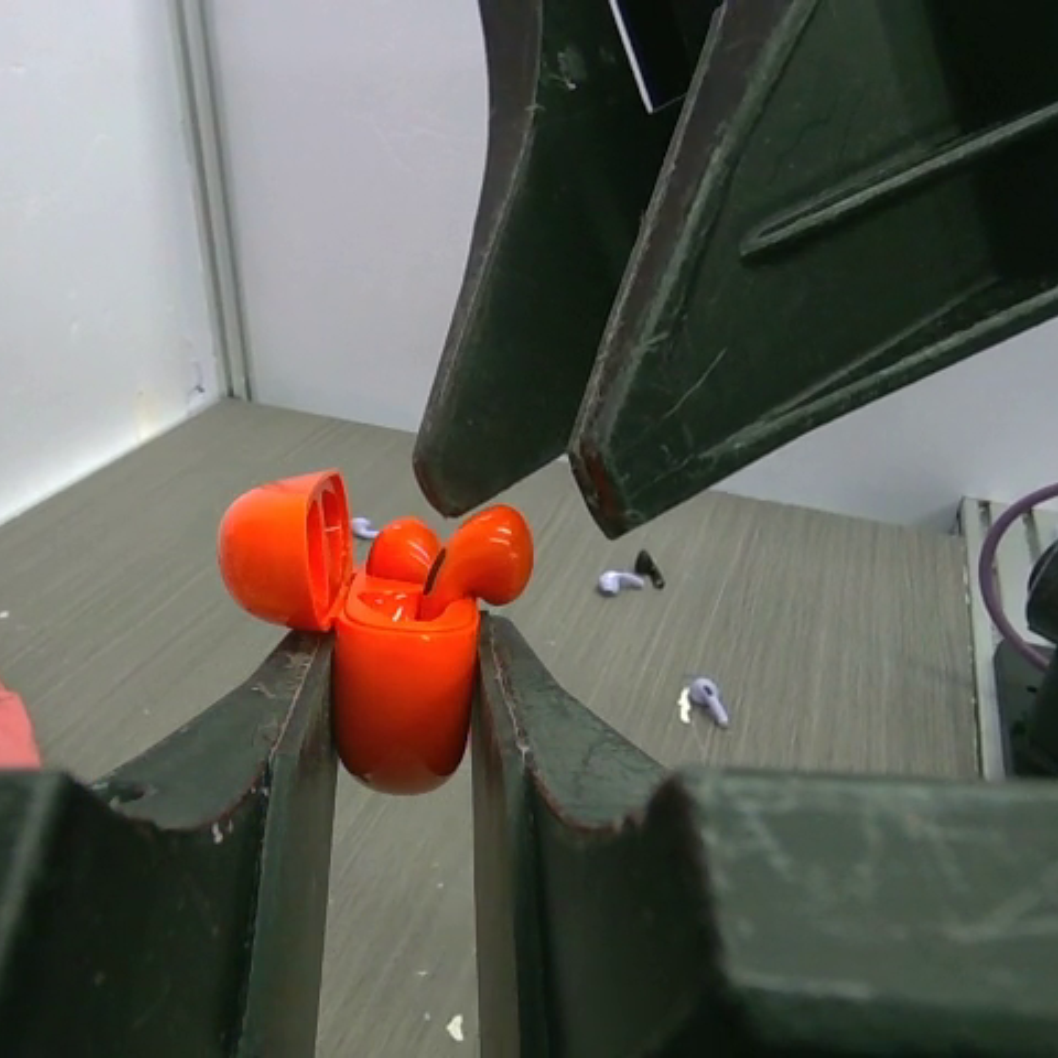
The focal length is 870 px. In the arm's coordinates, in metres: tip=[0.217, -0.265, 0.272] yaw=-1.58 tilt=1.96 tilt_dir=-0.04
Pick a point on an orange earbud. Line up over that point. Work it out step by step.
Orange earbud: at (486, 563)
Spot straight below the gripper: (397, 630)
Offset right in the picture ≈ 0.014 m
Offset up in the picture ≈ -0.017 m, ignoring height (the point only appears above the landing spot because of the viewpoint)
Picture right, in the arm's axes = (cos(yaw), sin(yaw)) = (cos(-1.58), sin(-1.58)) = (-0.009, -1.000)
Picture up, in the arm's axes = (-sin(yaw), cos(yaw)) = (1.000, -0.009)
Move = offset right · picture right + offset up · picture up = 0.014 · (-0.009, -1.000) + (-0.017) · (1.000, -0.009) = (-0.017, -0.014) m
Target = tip + move = (0.217, -0.265) + (-0.017, -0.014) = (0.200, -0.279) m
Length of the move = √((-0.017)² + (-0.014)²) = 0.022 m
Lined up before the move (within 0.02 m)? 0.022 ≥ 0.02, so no
